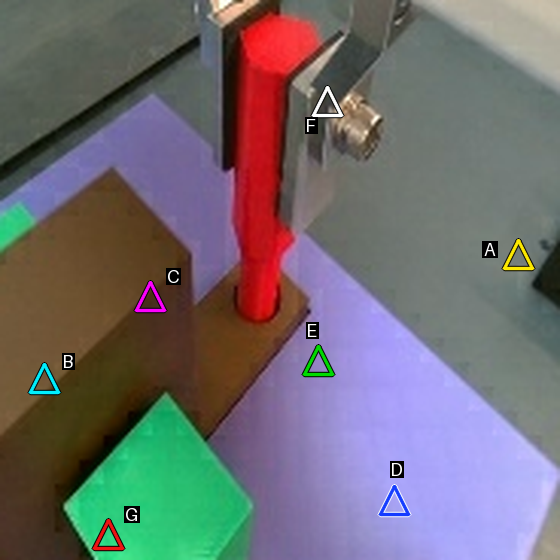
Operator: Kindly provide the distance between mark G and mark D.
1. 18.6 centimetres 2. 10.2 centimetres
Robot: 2. 10.2 centimetres
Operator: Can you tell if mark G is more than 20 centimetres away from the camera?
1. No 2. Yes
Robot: 1. No
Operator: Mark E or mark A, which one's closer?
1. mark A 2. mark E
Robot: 2. mark E
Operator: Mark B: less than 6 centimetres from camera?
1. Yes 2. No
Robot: 2. No
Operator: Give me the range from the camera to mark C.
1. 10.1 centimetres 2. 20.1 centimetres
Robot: 1. 10.1 centimetres
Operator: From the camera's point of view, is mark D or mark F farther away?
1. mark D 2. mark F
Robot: 1. mark D
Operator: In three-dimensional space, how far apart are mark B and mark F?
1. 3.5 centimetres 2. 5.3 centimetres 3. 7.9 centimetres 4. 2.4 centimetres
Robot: 3. 7.9 centimetres
